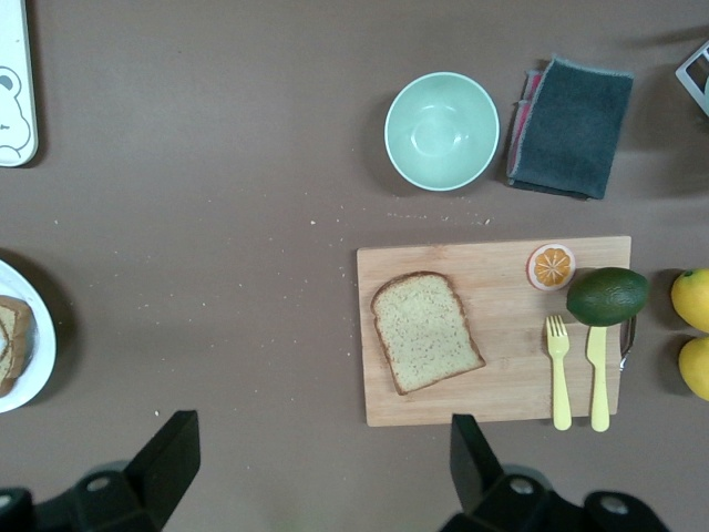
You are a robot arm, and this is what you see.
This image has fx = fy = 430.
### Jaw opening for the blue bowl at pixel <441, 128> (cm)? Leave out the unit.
12.0

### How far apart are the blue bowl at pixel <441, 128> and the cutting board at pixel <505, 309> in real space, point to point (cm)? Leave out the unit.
23.2

